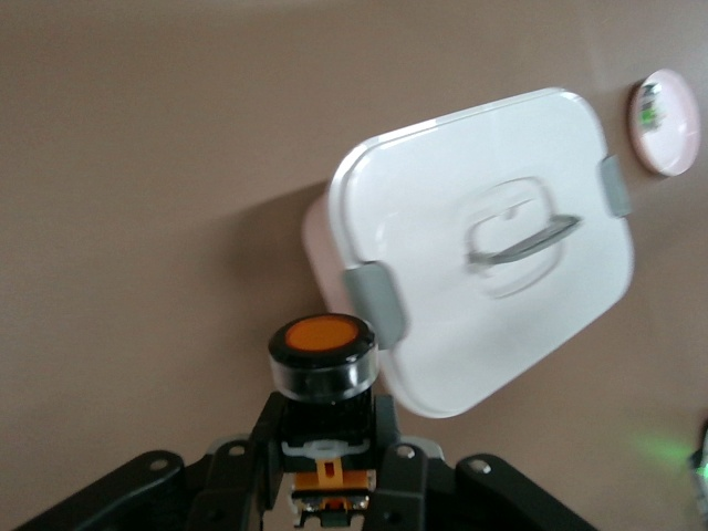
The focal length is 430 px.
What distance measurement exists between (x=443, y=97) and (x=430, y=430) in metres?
0.42

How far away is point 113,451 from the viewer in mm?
373

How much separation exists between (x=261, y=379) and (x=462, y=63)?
18.50 inches

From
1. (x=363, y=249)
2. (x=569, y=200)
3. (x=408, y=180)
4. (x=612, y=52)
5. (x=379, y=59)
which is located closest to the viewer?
(x=363, y=249)

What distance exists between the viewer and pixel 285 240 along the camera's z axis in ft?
1.48

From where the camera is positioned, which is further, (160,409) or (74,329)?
(160,409)

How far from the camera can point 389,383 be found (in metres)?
0.34

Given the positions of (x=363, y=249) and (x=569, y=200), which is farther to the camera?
(x=569, y=200)

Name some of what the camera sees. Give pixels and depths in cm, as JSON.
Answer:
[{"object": "cap", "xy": [322, 335], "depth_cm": 14.0}]

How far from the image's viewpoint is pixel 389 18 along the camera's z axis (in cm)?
51.5

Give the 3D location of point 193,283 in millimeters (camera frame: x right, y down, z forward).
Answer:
(-156, 13, 407)

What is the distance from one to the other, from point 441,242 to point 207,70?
0.29 metres

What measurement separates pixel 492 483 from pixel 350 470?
4.7 cm

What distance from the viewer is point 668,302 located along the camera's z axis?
0.77 metres

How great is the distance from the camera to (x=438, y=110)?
0.54m

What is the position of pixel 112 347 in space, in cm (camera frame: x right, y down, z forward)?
(-21.6, 6.8, 37.5)

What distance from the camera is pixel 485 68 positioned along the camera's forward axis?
1.906 feet

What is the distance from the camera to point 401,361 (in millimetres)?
329
